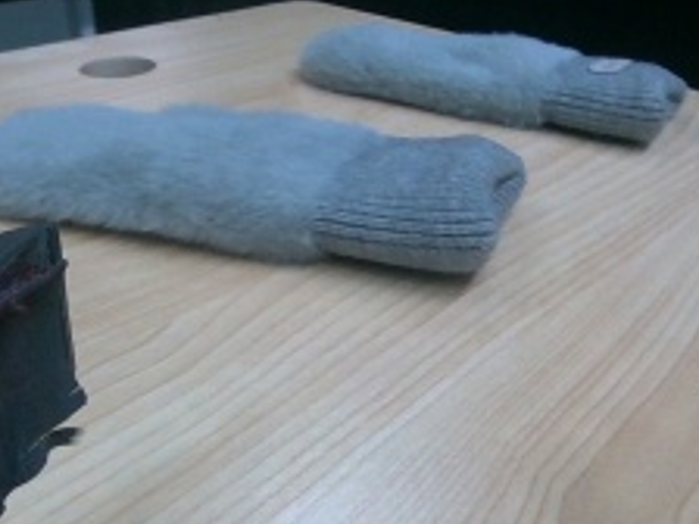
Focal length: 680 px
How much distance separates the camera from the spot at (563, 204)?
294 millimetres
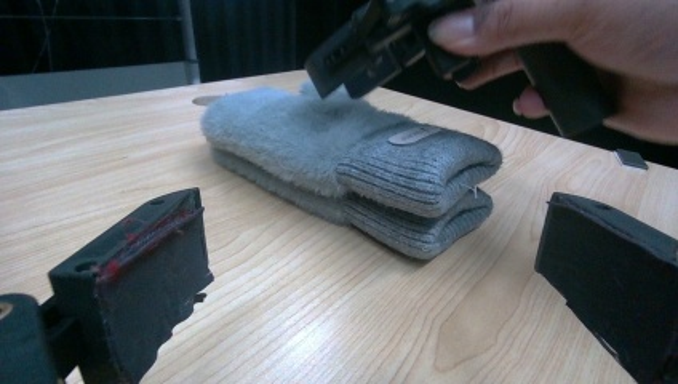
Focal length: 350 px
How much distance separates the camera from the spot at (634, 290)?
67 millimetres
